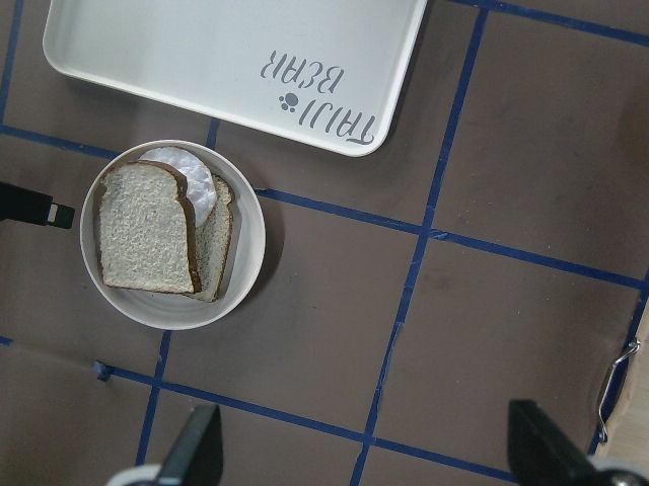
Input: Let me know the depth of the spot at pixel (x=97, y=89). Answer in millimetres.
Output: 509 mm.
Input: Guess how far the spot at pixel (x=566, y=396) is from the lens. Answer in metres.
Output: 0.501 m.
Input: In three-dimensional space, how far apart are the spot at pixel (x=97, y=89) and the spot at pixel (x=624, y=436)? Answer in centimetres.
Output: 66.9 cm.
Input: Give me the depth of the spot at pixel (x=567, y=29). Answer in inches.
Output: 18.4 in.
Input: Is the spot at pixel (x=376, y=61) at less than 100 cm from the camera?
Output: Yes.
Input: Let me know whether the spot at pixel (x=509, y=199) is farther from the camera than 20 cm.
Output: Yes.
